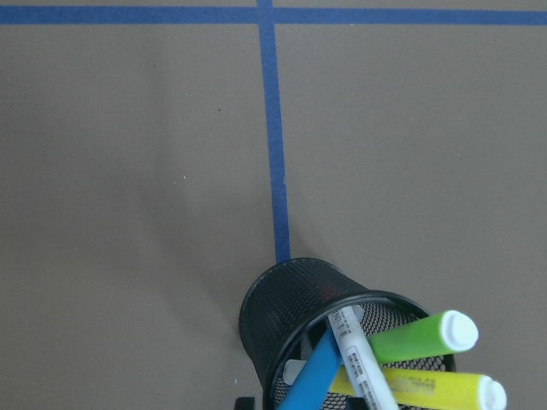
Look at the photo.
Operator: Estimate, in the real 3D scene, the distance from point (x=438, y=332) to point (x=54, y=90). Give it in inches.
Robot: 9 inches
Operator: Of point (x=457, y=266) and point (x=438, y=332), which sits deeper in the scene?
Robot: point (x=457, y=266)
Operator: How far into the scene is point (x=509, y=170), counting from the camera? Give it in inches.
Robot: 11 inches
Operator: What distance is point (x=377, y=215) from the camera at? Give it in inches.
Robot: 11 inches
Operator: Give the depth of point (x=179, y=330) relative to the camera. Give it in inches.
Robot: 10 inches
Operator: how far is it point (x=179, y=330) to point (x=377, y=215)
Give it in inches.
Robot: 6 inches
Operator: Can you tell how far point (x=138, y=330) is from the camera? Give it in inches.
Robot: 9 inches
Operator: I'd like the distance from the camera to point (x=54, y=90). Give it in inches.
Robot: 9 inches
